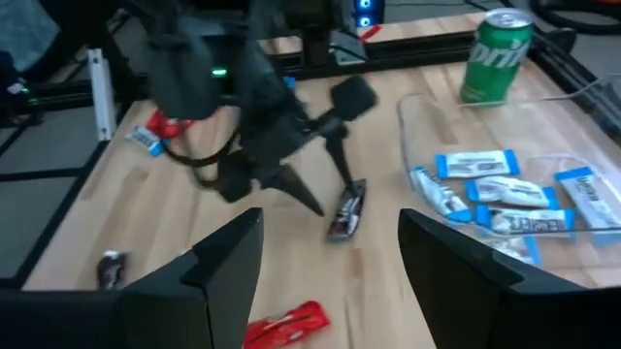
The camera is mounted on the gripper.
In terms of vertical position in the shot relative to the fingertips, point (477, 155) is further up.
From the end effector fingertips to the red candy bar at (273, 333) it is 21 cm.
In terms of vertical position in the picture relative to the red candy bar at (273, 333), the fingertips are further up.
